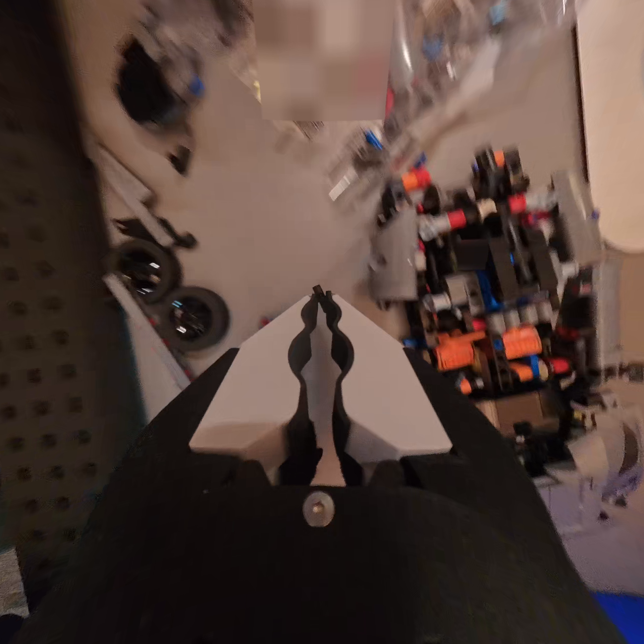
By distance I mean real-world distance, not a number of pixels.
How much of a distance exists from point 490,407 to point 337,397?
0.388 feet

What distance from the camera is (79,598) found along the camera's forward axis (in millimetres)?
41

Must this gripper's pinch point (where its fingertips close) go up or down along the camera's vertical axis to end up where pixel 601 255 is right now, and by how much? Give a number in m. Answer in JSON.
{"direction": "up", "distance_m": 0.020}

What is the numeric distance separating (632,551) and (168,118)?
431 millimetres

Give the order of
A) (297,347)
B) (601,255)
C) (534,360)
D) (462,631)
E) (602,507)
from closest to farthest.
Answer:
(462,631) < (297,347) < (601,255) < (534,360) < (602,507)

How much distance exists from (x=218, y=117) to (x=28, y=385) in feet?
0.70

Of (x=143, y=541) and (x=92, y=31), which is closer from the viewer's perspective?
(x=143, y=541)

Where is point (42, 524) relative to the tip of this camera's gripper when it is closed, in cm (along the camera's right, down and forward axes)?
(-18.4, 14.7, 2.5)

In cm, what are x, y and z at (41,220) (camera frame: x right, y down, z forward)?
(-17.2, -6.2, 16.6)

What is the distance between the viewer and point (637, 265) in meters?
0.18

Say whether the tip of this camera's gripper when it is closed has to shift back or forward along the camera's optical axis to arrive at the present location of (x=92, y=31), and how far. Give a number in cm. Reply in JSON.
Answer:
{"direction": "forward", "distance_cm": 2.6}

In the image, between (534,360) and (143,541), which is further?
(534,360)

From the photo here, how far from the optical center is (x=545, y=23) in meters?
0.17

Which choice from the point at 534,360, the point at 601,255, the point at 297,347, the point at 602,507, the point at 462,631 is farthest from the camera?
the point at 602,507

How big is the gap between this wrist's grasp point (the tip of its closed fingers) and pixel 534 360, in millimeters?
133

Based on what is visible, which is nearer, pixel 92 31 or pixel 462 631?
pixel 462 631

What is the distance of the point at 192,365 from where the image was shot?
19.2 cm

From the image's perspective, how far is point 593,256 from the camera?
0.14m

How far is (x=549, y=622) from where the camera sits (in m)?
0.04

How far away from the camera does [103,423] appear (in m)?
0.17

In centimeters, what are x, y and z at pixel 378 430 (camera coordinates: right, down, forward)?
(1.4, 2.7, 6.7)

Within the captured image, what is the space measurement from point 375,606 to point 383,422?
3.5 centimetres

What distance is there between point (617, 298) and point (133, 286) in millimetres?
279

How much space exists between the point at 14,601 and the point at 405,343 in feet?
5.81

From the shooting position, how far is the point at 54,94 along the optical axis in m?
0.17

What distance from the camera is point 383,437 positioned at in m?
0.07

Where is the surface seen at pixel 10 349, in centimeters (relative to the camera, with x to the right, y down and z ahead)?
(-19.7, 1.7, 17.1)
